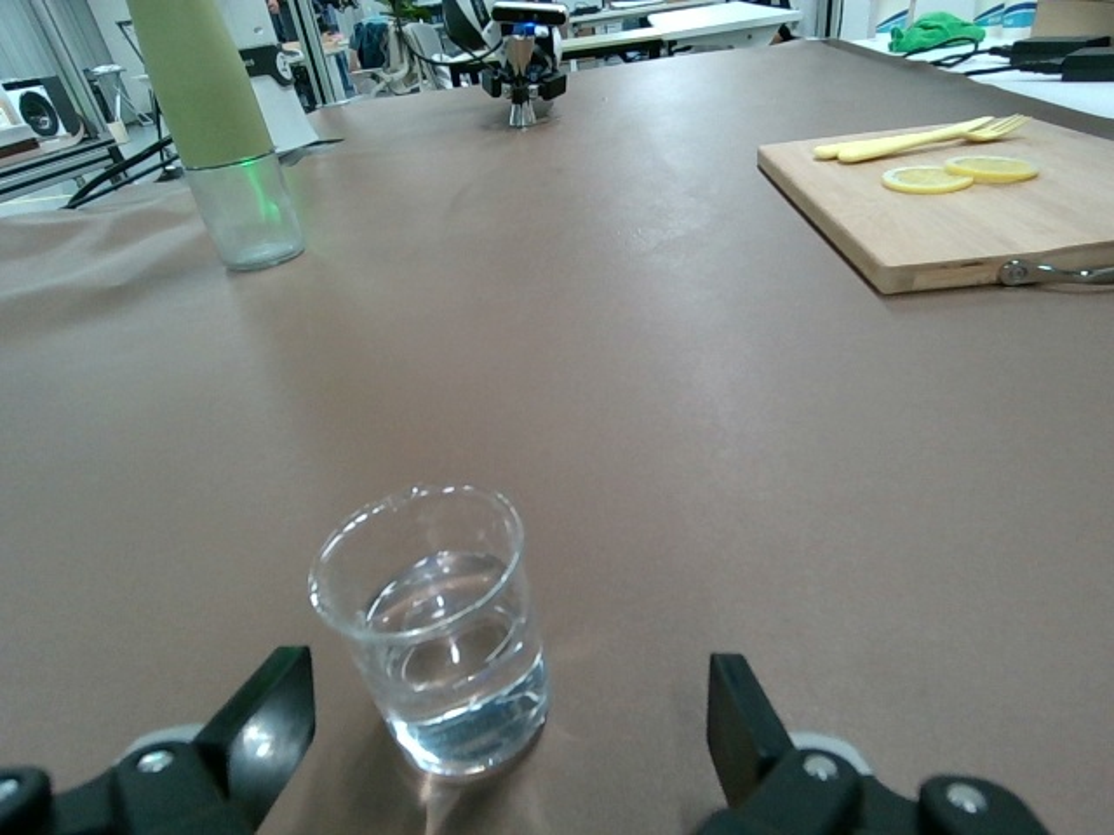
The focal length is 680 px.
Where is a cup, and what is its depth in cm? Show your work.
Location: (420, 574)
Opposite edges: (379, 501), (527, 743)
Apparent size = √((527 − 379)² + (743 − 501)²) = 284 px
True size ≈ 7.4 cm
Depth = focal length × true size / apparent size = 680 × 7.4 / 284 = 17.7 cm
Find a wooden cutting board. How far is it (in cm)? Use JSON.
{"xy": [911, 242], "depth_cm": 38.0}
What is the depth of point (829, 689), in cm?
17.3
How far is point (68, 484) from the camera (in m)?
0.31
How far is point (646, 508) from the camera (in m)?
0.24
